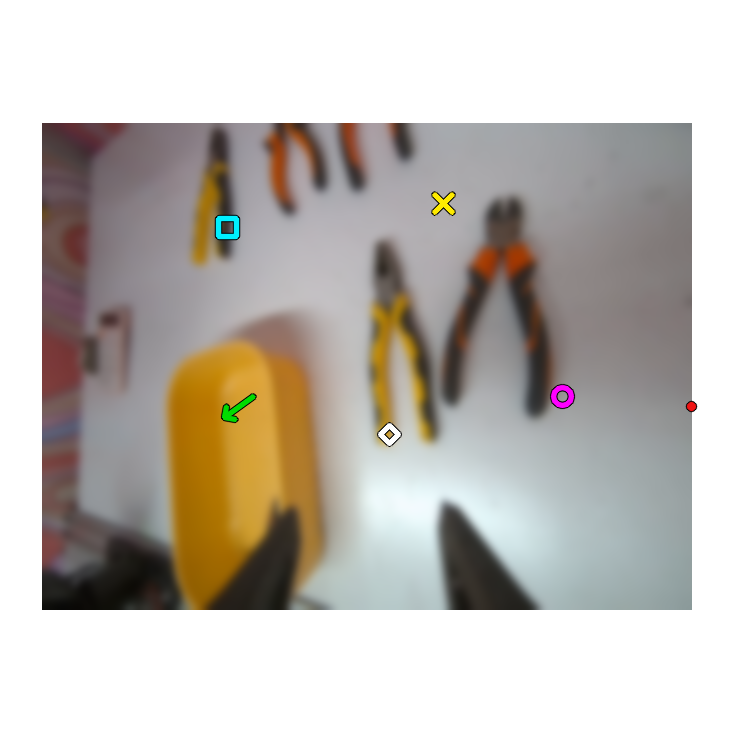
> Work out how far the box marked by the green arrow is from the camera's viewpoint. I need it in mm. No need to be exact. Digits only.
365
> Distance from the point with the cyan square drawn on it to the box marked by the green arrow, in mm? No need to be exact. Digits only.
240
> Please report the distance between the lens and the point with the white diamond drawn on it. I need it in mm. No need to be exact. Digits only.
250
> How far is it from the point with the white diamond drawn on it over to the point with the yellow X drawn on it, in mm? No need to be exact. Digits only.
203
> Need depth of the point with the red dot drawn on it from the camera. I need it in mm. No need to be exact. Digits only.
167
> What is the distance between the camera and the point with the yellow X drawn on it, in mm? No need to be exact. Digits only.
248
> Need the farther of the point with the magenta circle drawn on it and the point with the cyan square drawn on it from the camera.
point with the cyan square drawn on it
